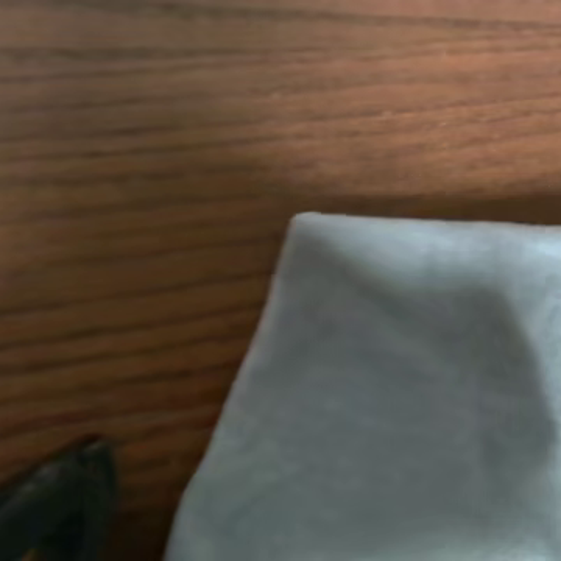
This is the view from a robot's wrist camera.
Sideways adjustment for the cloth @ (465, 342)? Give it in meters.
0.028 right
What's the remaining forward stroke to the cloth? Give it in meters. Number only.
0.029
